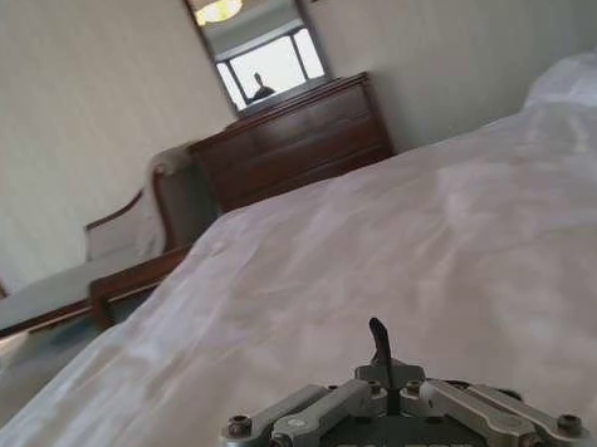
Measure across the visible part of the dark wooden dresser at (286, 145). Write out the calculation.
Actual size ≈ 112.5 cm
Opposite edges: (205, 174), (379, 112)
Size in pixels = √((379 - 205)² + (174 - 112)²) = 185 px
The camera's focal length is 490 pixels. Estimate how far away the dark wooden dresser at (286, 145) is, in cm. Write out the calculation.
Depth = focal length · actual size / size in pixels = 490 · 112.5 / 185 = 298.0 cm
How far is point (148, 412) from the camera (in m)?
0.524
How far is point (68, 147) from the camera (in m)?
3.479
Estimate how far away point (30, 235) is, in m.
3.719
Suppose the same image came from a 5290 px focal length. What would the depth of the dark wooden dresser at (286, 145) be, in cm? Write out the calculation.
Depth = focal length · actual size / size in pixels = 5290 · 112.5 / 185 = 3216.9 cm
